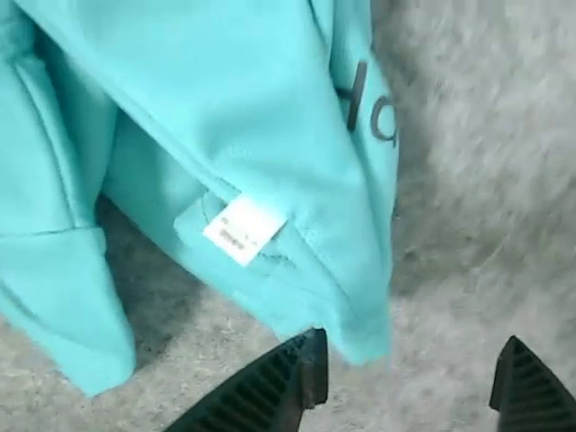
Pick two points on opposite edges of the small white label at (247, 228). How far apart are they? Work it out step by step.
Physical size ≈ 1.6 cm
Opposite edges: (224, 207), (265, 244)
Size in the image = √((265 - 224)² + (244 - 207)²) = 55 px
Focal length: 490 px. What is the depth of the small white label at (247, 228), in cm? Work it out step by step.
Distance from the camera = focal length · physical size / size in the image = 490 · 1.6 / 55 = 14.3 cm
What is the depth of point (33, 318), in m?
0.173
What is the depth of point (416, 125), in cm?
16.4
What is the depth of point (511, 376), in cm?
11.0
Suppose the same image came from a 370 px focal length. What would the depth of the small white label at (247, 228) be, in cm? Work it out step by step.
Distance from the camera = focal length · physical size / size in the image = 370 · 1.6 / 55 = 10.8 cm
